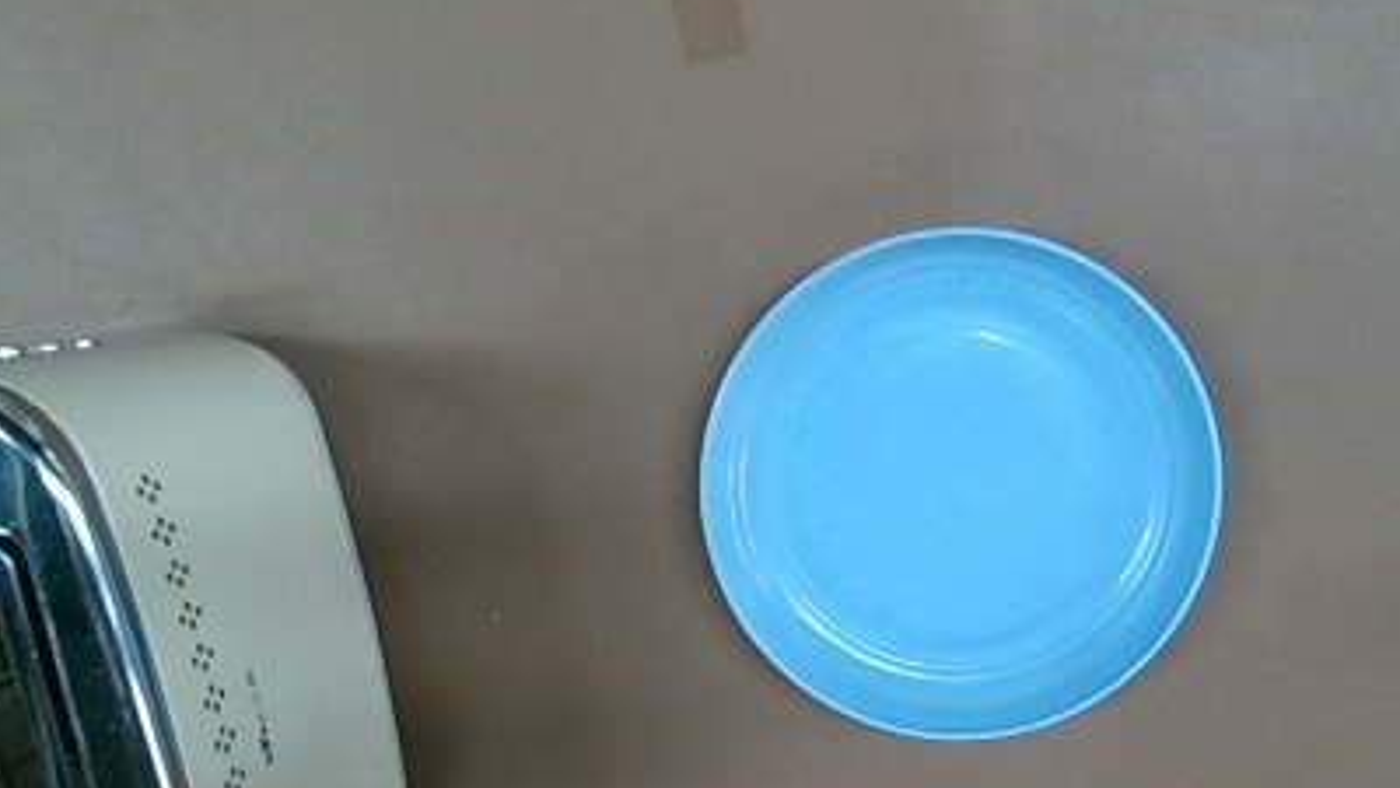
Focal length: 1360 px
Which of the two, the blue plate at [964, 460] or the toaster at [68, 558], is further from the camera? The blue plate sits farther back.
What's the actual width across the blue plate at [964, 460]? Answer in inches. My estimate is 7.8 inches.
